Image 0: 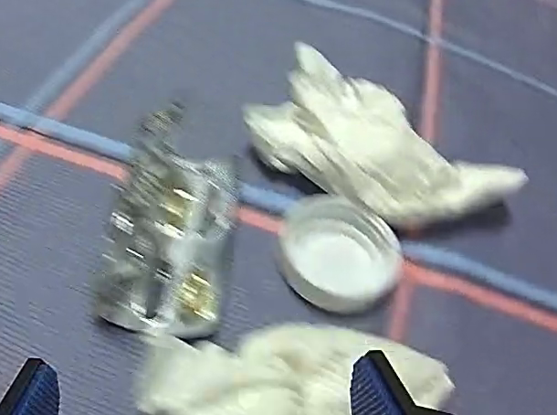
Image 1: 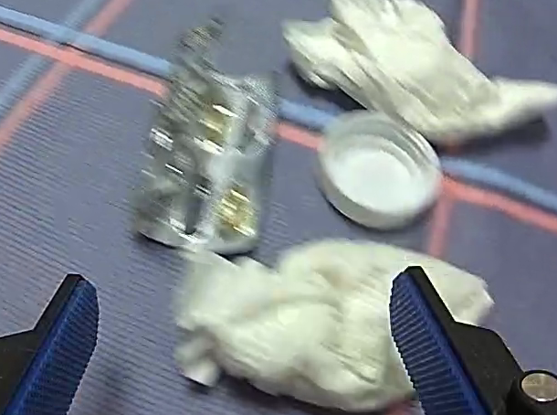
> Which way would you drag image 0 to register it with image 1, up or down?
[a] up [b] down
a
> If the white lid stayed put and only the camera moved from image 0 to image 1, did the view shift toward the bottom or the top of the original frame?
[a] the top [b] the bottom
b
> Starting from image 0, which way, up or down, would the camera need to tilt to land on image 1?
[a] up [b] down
b
